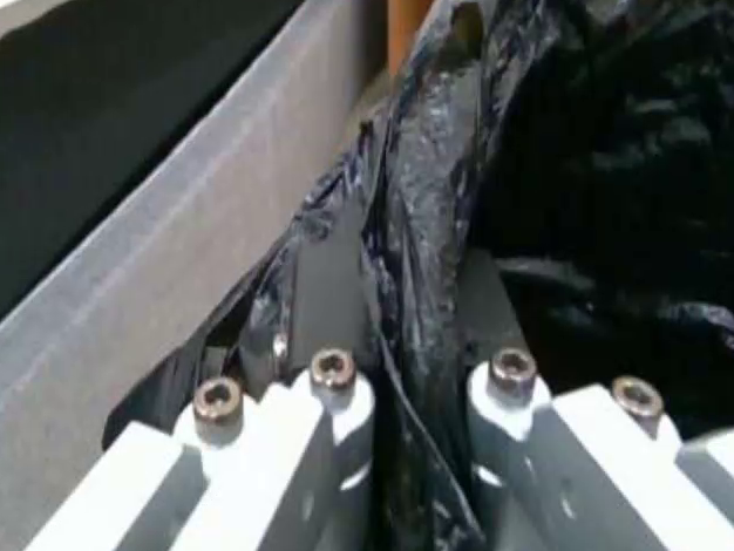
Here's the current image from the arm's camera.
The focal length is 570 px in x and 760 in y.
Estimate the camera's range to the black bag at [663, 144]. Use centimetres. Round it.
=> The black bag at [663, 144] sits about 18 cm away.
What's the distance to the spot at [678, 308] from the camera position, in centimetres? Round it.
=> Somewhere near 20 cm.
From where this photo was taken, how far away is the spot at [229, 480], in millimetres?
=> Around 79 mm.
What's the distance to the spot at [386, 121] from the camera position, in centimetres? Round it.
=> It's about 13 cm away.
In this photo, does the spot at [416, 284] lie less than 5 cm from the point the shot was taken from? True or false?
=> false
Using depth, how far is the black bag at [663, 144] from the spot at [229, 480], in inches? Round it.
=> 6 in or so.
